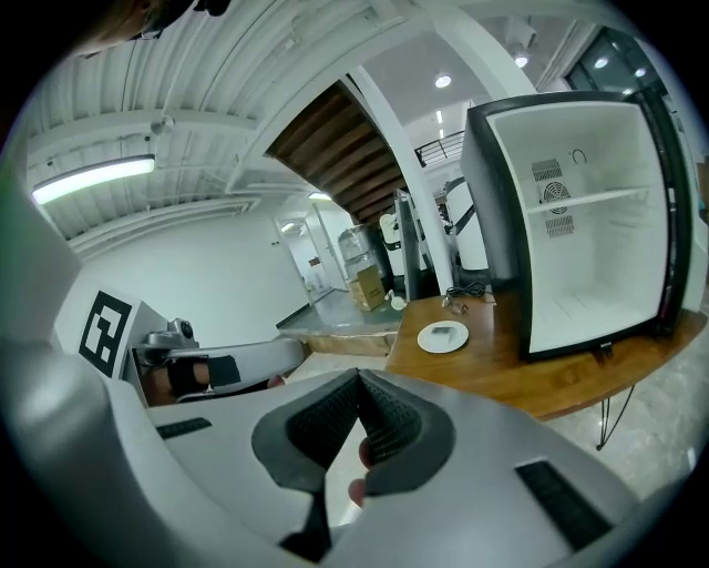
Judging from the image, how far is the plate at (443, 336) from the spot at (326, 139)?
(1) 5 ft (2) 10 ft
2
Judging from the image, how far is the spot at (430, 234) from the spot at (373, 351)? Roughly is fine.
5 ft
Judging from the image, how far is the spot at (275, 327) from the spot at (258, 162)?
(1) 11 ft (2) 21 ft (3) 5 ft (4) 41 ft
1
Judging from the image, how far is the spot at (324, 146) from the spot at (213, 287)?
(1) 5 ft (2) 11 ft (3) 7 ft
2
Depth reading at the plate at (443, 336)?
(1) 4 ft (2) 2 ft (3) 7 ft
2
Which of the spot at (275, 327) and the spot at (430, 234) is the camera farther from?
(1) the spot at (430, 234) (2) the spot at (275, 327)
2
